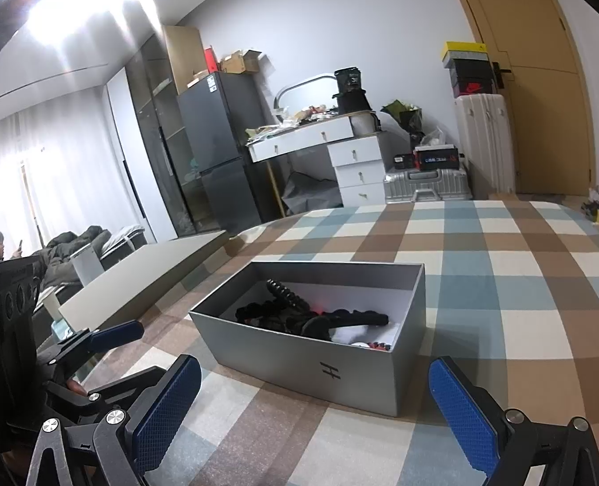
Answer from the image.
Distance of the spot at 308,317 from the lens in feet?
0.7 ft.
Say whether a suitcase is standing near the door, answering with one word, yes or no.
Yes
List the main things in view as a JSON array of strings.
["open grey box", "black items", "checked cloth", "gripper jaws with blue pads", "refrigerator", "white desk with drawers", "suitcases", "door", "curtains"]
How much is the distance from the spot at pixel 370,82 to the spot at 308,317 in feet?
6.9 ft.
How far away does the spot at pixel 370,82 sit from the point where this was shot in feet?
5.8 ft.
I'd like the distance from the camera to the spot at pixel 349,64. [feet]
5.8 ft.
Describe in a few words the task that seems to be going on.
Handling small items in a box
